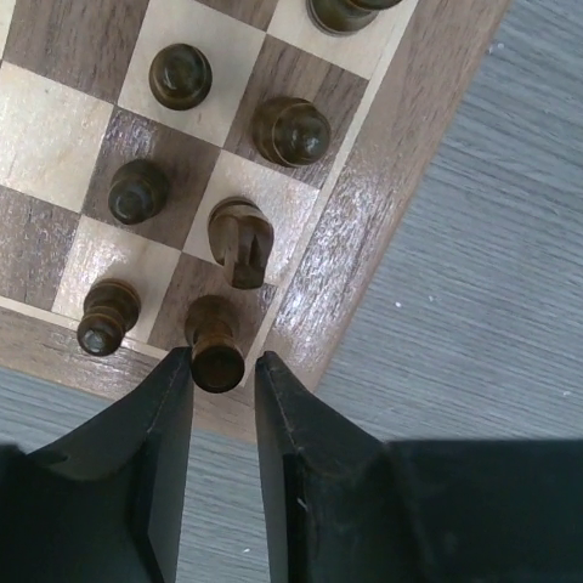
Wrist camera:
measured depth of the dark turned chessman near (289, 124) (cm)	11
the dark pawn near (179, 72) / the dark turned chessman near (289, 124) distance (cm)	3
